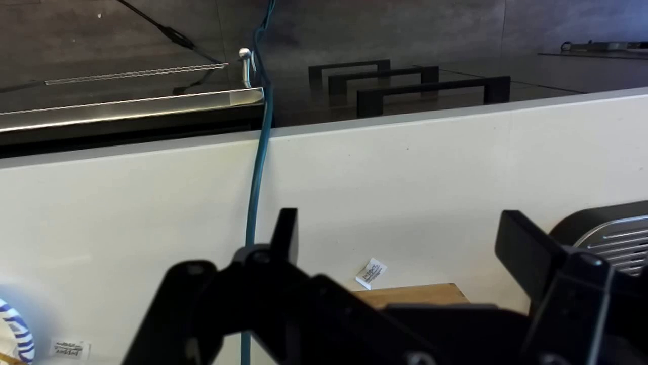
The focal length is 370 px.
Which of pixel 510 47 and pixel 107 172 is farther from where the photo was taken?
pixel 510 47

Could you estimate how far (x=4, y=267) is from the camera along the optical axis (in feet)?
1.203

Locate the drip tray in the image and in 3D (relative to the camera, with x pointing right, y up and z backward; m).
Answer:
(617,239), at (0.351, -0.067, -0.448)

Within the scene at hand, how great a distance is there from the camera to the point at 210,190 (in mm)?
377

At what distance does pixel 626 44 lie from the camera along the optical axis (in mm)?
1217

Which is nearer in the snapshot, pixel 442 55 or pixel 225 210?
pixel 225 210

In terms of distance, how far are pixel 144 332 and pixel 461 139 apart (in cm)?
38.1

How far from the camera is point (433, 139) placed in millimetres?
399

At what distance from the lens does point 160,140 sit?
0.374 metres

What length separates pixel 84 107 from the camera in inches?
14.97

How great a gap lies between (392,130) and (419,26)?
3.077ft

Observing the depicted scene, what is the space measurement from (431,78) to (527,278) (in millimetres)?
641

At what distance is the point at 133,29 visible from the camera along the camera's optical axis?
1069 mm

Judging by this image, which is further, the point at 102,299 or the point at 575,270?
the point at 102,299

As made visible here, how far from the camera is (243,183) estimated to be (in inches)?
14.95

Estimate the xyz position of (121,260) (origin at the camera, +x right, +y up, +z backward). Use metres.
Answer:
(-0.213, -0.080, -0.386)

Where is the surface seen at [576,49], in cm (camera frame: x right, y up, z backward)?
(84.2, 45.1, -125.0)

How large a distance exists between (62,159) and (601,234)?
0.586 metres
